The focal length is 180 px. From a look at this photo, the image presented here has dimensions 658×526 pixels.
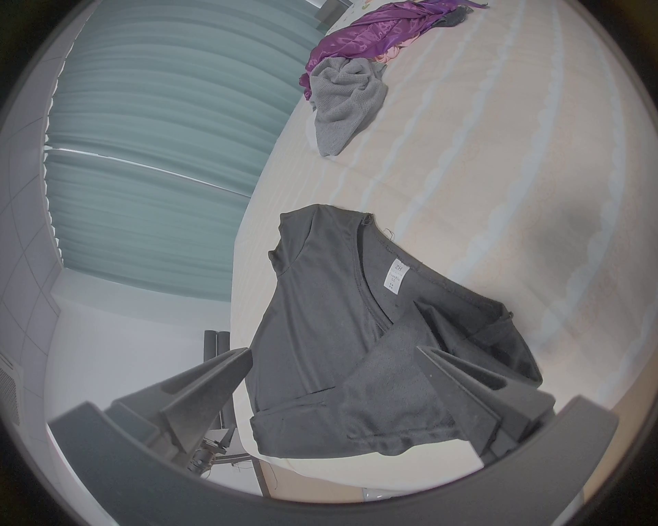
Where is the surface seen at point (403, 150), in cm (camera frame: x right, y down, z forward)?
(9.3, -13.9, 18.8)

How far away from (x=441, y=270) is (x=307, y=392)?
254 millimetres

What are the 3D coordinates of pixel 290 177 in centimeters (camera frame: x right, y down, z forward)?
(-11.8, -26.4, 51.2)

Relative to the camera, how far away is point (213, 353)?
5.913 feet

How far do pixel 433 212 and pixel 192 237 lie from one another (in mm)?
2059

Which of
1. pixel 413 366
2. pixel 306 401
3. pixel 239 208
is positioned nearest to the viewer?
pixel 413 366

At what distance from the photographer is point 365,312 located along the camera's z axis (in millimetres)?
187

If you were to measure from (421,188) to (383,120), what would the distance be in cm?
15.6

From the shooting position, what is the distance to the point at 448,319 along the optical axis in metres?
0.117

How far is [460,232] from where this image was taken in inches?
5.02

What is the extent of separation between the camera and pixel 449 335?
0.109 meters

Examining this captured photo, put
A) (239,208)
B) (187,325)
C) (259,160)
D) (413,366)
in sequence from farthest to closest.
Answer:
(187,325)
(239,208)
(259,160)
(413,366)

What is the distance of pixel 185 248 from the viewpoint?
1588mm

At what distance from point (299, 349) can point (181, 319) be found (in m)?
2.510

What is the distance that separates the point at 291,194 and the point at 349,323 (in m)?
0.388

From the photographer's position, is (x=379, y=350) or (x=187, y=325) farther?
(x=187, y=325)

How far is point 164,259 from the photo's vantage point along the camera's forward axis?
5.131 ft

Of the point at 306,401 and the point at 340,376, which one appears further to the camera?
the point at 306,401

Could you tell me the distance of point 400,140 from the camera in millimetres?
193

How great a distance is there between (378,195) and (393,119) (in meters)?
0.129

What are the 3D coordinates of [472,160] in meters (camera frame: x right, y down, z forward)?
(0.134, -0.096, 0.121)

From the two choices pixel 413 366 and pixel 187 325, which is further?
pixel 187 325

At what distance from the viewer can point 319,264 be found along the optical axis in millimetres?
276
